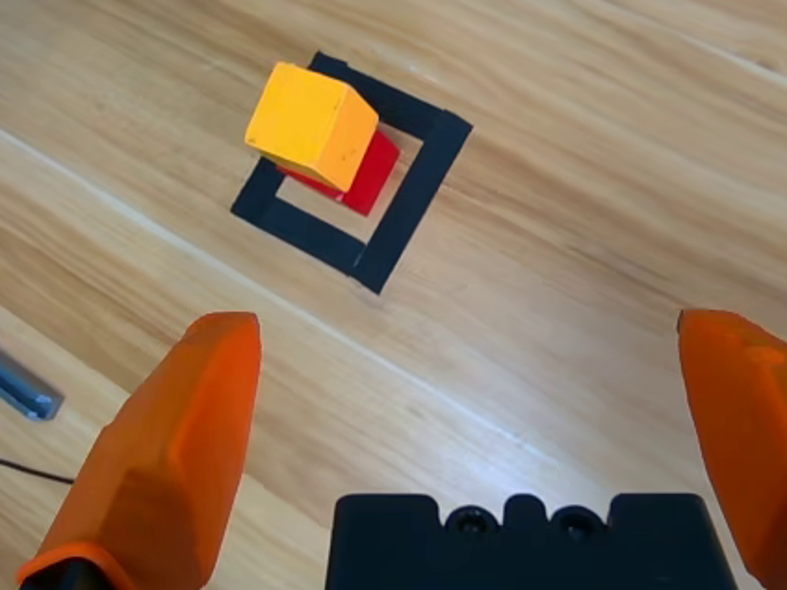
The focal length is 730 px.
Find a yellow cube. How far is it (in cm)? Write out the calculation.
Pixel: (312, 123)
Edges: (260, 101), (366, 147)
Apparent size = sqrt((366 - 260)^2 + (147 - 101)^2) = 116 px
Real size ≈ 5.1 cm
Distance from the camera = focal length * real size / apparent size = 730 * 5.1 / 116 = 32.1 cm
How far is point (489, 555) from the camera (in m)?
0.077
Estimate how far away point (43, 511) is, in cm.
41.4
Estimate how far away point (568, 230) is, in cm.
36.5
